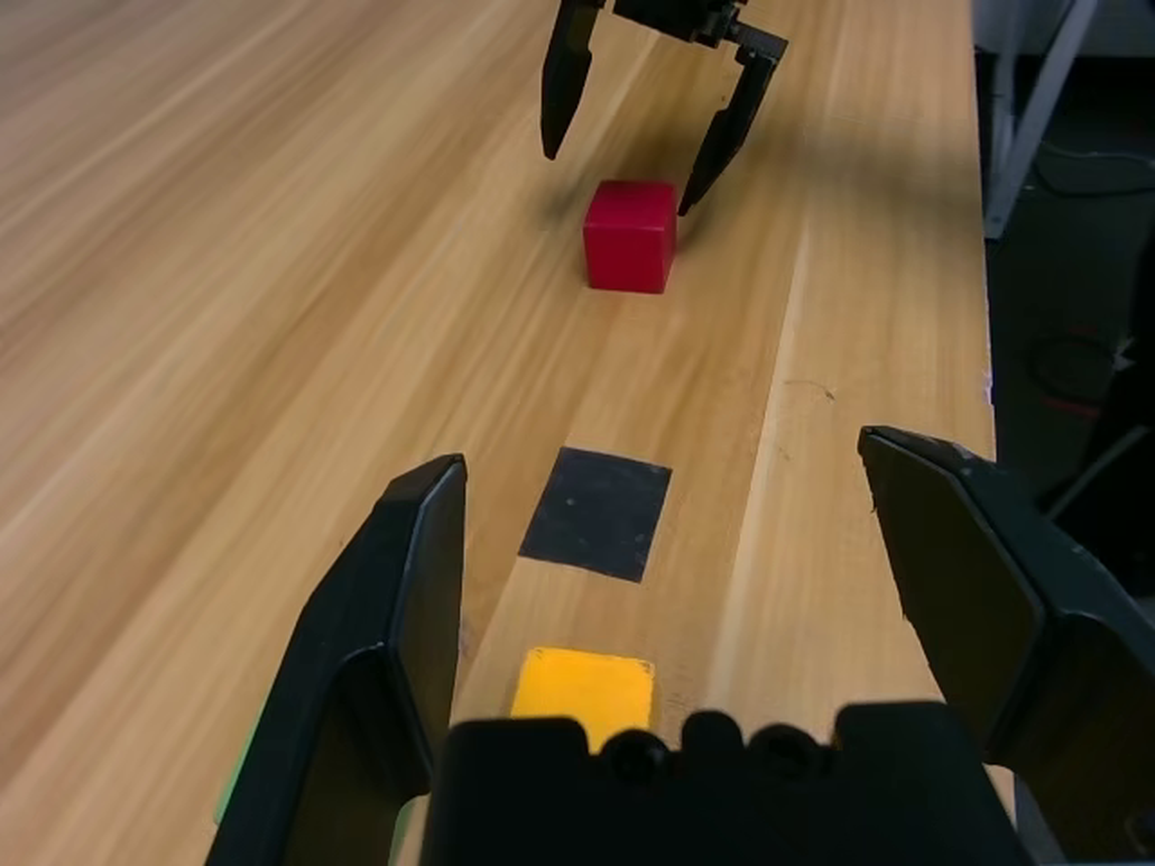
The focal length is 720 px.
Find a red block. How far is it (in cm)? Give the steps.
Position in the image: (632, 221)
Endpoints: (626, 292), (632, 182)
Size in the image = √((632 − 626)² + (292 − 182)²) = 110 px
Actual size ≈ 5.5 cm
Depth = focal length × actual size ÷ size in the image = 720 × 5.5 ÷ 110 = 36.0 cm
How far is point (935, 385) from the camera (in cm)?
32.2
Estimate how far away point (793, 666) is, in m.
0.248
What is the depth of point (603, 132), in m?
0.474
